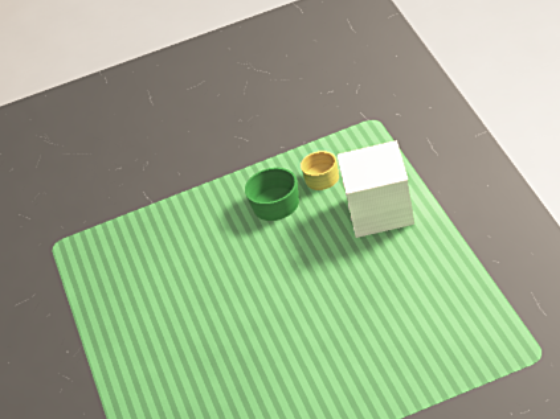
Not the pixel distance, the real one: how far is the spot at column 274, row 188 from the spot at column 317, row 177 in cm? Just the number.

4

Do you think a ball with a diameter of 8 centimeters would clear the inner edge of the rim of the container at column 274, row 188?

No.

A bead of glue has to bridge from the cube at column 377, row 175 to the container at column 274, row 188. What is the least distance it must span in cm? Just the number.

4

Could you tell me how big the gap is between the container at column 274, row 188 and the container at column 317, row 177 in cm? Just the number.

1

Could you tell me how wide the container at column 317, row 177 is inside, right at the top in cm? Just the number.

3

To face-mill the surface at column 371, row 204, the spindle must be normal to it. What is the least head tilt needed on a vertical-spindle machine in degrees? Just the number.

90

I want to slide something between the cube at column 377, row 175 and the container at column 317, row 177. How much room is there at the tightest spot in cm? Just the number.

2

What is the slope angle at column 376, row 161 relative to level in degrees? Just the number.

0

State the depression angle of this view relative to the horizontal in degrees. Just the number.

41

